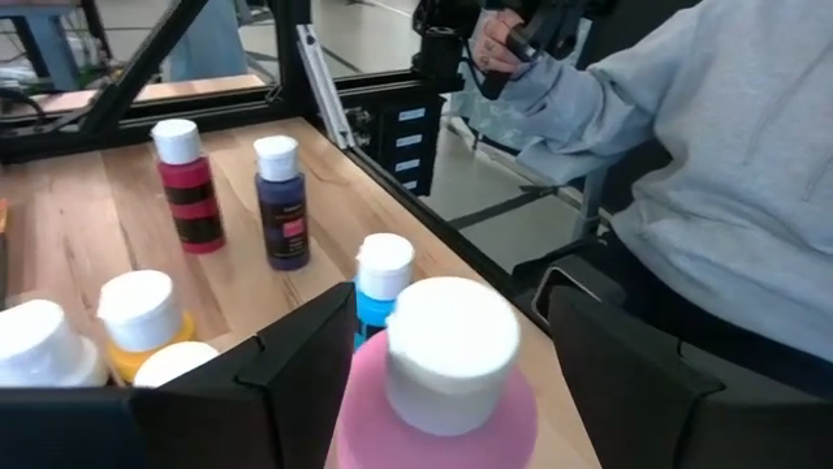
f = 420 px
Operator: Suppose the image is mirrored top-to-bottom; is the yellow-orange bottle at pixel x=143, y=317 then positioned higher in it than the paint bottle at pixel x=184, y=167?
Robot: Yes
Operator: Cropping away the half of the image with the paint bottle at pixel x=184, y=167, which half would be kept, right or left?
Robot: Right
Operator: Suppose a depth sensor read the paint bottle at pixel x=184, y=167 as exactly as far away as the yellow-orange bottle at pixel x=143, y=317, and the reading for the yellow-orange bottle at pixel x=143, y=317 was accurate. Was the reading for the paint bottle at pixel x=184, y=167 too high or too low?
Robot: Too low
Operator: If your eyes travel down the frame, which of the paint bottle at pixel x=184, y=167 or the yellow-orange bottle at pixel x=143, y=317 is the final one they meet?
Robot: The yellow-orange bottle
